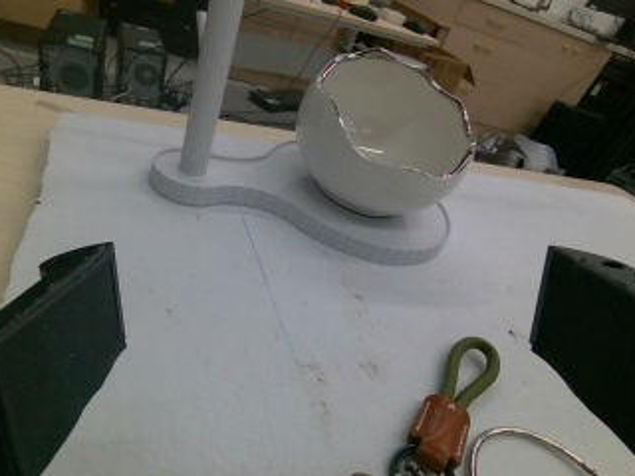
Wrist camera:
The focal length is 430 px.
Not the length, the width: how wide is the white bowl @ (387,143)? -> Roughly 12.6 centimeters
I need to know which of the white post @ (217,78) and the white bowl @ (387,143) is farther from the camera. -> The white bowl
